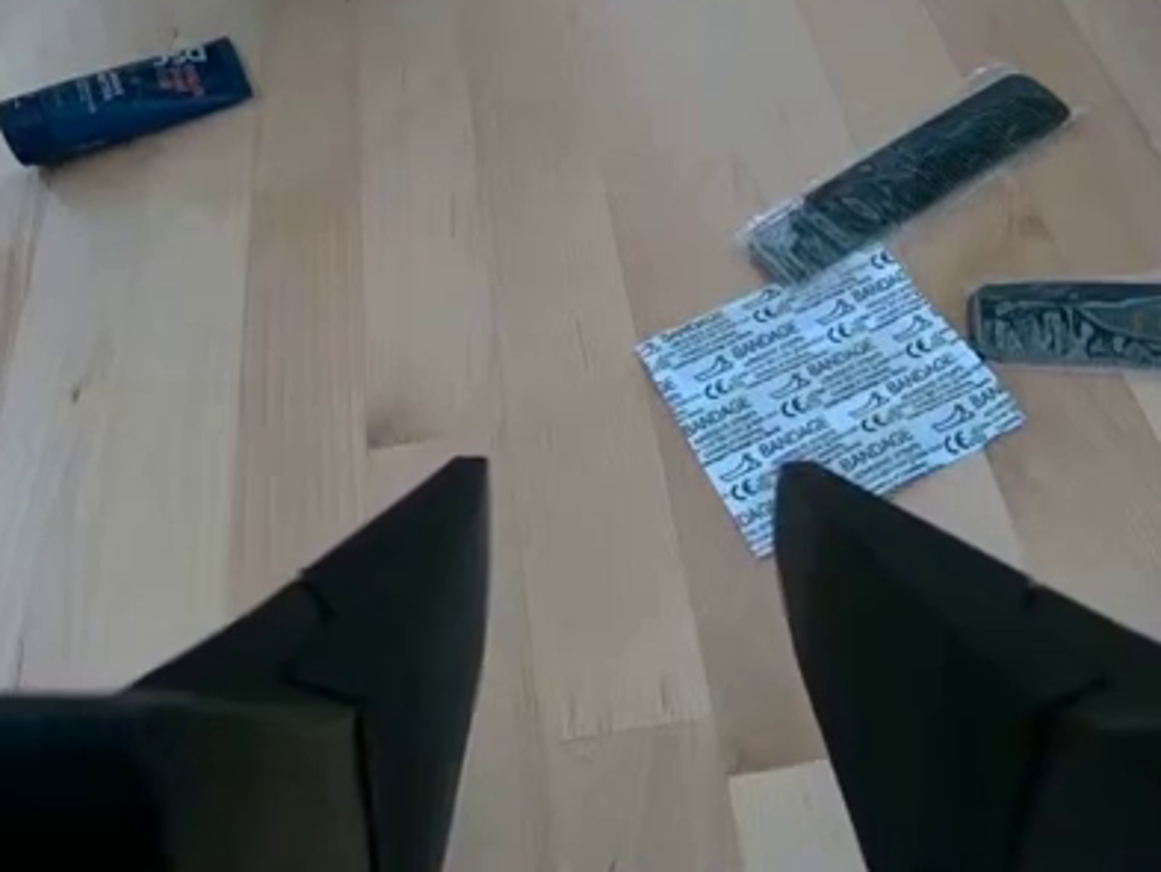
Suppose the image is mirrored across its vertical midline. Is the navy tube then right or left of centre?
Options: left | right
right

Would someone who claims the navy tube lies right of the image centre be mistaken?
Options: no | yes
yes

